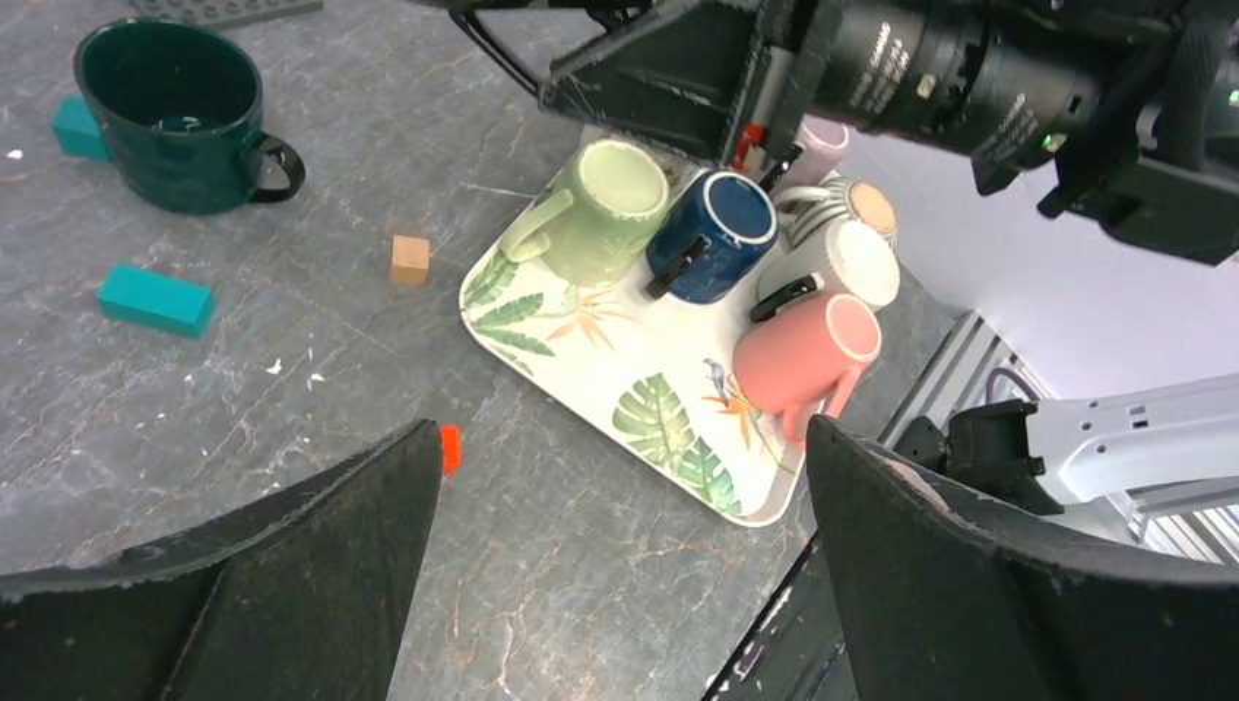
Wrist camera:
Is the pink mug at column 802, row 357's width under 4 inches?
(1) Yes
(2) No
2

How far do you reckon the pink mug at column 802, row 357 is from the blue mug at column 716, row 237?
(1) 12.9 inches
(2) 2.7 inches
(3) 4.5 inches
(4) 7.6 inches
3

